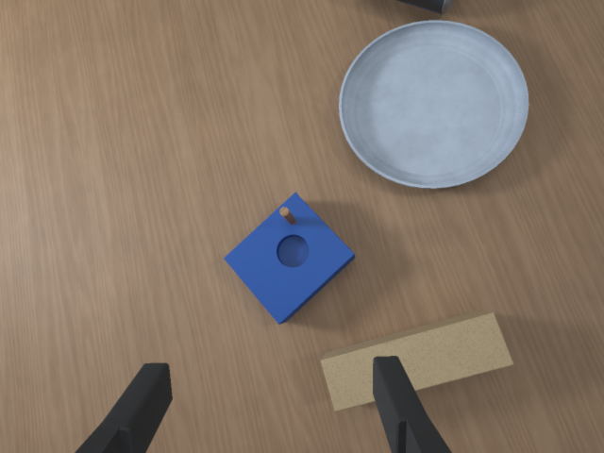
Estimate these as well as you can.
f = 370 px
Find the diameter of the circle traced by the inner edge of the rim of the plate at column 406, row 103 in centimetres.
18.8

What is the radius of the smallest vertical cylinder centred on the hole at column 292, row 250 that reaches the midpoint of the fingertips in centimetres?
8.1

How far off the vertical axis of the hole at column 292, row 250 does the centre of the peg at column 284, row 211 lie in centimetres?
3.1

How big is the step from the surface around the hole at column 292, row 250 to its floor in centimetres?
1.2

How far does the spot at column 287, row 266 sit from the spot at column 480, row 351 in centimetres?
19.2

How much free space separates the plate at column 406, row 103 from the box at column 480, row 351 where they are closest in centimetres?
12.5

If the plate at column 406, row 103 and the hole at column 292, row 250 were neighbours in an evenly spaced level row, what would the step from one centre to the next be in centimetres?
21.6

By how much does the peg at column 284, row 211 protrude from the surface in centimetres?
4.3

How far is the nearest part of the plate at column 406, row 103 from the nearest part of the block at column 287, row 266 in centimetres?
7.5

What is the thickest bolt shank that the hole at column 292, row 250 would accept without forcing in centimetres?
3.4

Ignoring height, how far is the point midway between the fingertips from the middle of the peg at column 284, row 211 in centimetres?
11.0

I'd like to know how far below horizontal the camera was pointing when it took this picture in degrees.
76

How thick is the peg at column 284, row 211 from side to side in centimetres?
0.8

